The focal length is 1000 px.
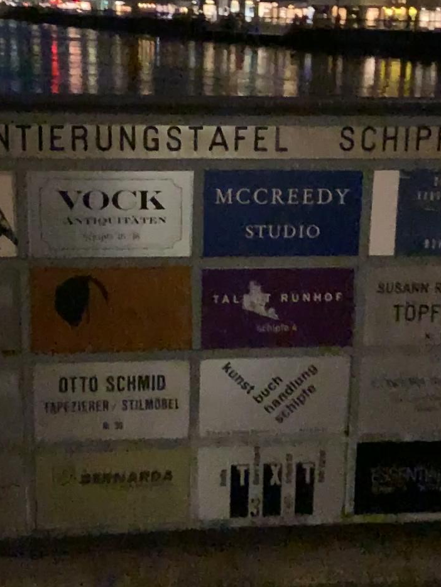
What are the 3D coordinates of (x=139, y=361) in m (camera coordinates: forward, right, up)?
(2.10, -0.17, -0.14)

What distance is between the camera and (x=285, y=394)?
7.09 ft

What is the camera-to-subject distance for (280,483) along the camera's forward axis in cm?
223

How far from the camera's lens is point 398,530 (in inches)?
90.1

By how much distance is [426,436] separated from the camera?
2237 millimetres

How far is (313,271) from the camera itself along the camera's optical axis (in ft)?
6.87

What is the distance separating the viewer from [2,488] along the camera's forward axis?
2.14 m

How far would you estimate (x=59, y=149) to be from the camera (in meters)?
1.97

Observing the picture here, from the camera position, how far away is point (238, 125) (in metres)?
2.02

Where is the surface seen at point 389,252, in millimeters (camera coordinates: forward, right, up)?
(2094, 354, 85)

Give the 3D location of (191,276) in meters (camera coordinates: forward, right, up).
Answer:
(2.06, -0.06, 0.04)

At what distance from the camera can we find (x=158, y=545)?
7.23ft
